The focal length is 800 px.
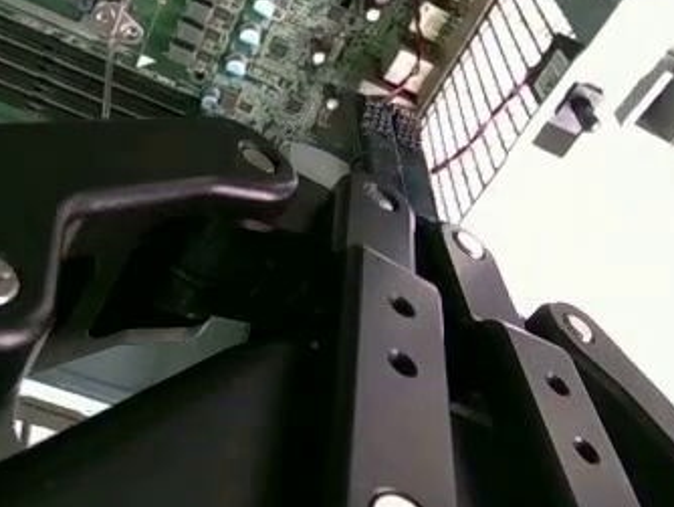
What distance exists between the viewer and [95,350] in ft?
0.340

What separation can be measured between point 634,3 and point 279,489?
0.147m

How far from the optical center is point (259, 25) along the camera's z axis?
1.097ft

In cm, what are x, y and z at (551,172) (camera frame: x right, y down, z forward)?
(5.4, -2.0, 20.6)

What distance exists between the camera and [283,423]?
3.31 inches

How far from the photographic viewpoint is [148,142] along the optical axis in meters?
0.108

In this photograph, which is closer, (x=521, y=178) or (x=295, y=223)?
(x=295, y=223)

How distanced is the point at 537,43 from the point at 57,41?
0.203m

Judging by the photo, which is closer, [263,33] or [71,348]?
[71,348]

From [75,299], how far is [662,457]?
3.21 inches

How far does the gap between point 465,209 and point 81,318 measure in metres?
0.137

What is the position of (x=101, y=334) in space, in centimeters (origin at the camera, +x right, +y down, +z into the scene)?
(-3.1, 1.1, 10.3)

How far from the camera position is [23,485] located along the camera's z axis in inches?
2.47

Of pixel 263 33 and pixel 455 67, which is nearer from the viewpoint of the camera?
pixel 455 67

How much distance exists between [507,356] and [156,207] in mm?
49

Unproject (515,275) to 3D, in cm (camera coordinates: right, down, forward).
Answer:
(9.7, 1.2, 44.3)

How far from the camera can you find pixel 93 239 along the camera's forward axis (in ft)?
0.308

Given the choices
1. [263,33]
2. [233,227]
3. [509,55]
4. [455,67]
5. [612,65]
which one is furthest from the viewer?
[263,33]

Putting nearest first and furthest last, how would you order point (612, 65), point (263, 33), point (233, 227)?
point (233, 227) → point (612, 65) → point (263, 33)

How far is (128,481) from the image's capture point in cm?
6.8

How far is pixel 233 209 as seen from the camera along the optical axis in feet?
0.365

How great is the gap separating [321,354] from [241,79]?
27.0cm

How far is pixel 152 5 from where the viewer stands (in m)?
0.328
